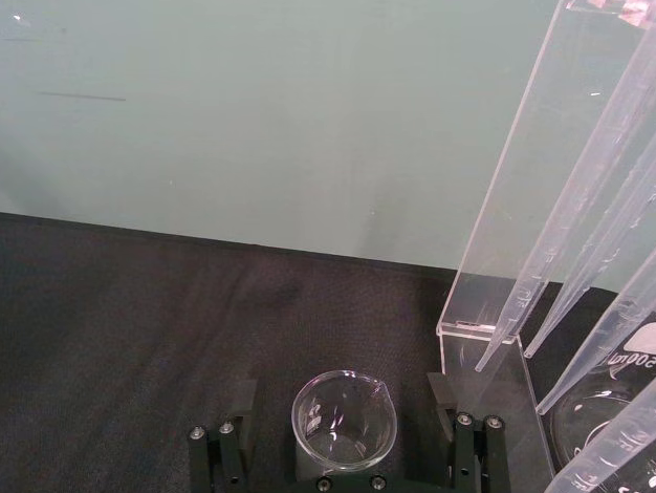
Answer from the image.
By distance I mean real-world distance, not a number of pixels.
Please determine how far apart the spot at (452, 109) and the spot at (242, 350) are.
About 386 millimetres apart.

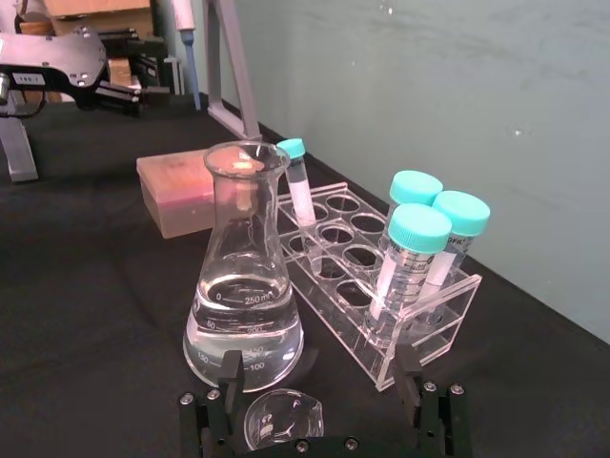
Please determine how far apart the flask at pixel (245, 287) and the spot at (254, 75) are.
About 1082 millimetres apart.

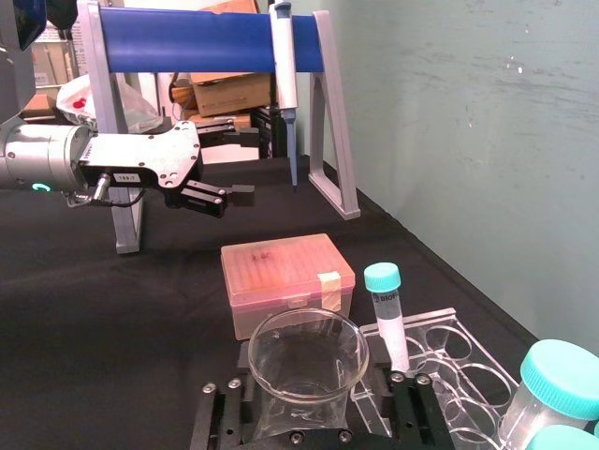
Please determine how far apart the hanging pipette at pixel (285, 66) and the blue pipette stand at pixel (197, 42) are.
About 108 millimetres apart.

